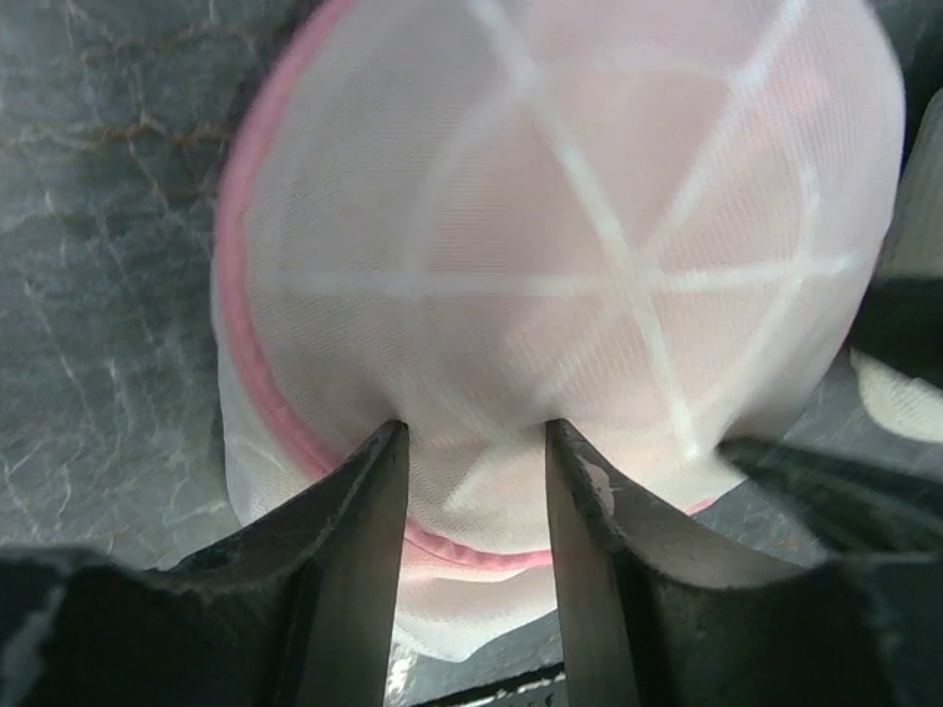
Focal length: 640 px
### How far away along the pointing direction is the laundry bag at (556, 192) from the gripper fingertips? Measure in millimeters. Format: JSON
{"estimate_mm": 21}

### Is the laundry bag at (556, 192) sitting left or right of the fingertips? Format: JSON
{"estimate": "right"}

